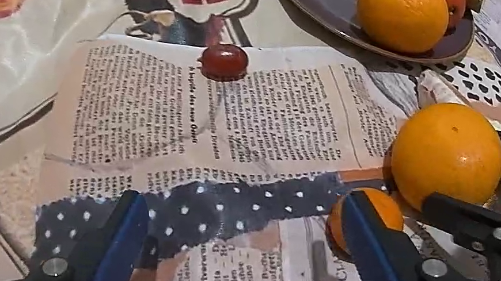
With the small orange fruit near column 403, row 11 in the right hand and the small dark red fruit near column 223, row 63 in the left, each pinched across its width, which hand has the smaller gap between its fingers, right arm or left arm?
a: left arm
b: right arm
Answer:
a
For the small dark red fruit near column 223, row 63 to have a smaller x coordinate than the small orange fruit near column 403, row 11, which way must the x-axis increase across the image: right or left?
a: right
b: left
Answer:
a
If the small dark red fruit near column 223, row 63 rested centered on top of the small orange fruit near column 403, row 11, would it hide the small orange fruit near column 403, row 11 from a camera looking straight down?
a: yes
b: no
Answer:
b
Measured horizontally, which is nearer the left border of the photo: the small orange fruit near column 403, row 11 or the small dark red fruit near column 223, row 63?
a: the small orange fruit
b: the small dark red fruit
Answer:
b
